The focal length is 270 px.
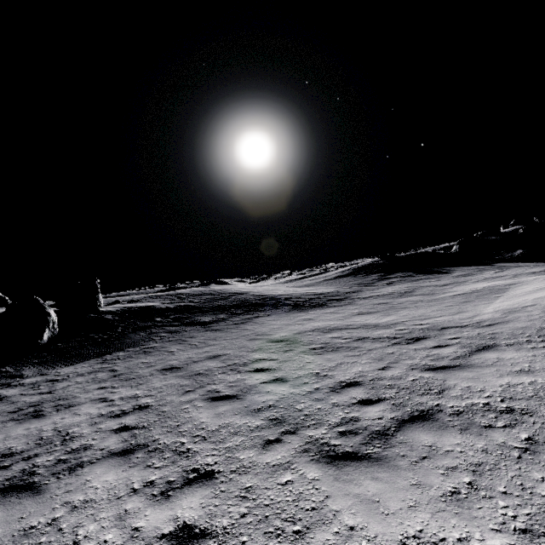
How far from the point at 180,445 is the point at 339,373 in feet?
14.7

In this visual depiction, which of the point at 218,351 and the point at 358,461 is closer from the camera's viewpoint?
the point at 358,461

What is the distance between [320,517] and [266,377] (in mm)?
5208

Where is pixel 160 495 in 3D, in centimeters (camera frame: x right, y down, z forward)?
(-172, 342, 418)

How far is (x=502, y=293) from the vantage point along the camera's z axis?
14.1 meters

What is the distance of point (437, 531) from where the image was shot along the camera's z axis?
2.88 metres

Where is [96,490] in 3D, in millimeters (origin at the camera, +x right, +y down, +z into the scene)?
(-2934, 3630, 4547)

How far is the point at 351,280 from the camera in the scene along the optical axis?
32.1 metres

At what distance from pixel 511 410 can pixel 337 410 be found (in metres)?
2.98

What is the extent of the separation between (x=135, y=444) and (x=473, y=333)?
10.2 metres

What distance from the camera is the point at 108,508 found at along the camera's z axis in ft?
13.4

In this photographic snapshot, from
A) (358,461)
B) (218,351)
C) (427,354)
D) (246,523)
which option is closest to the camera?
(246,523)

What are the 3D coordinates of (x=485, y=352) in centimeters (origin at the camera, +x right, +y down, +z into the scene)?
(572, 214, 731)

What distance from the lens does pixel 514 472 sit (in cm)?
343

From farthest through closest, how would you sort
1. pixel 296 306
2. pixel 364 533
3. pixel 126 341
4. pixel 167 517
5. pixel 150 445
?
pixel 296 306
pixel 126 341
pixel 150 445
pixel 167 517
pixel 364 533

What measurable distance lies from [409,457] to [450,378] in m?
2.99

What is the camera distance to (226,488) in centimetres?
411

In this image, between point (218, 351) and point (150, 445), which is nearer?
point (150, 445)

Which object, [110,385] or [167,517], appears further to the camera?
[110,385]

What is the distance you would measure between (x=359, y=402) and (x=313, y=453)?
1.92m

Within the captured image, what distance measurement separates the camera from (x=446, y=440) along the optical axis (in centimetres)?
424

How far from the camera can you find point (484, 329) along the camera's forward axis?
9.06 metres

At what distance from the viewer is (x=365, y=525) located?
309cm
